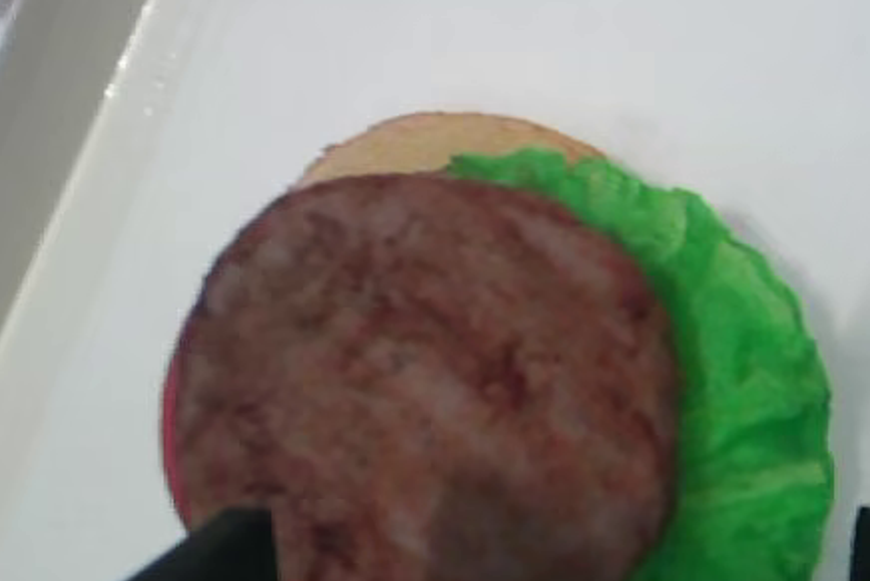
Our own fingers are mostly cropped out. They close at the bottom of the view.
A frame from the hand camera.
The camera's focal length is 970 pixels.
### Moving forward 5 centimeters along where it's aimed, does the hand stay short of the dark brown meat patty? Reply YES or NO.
NO

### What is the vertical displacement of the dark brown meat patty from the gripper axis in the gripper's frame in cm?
Up: 1.2 centimeters

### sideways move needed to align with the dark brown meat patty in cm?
Left: 2.2 centimeters

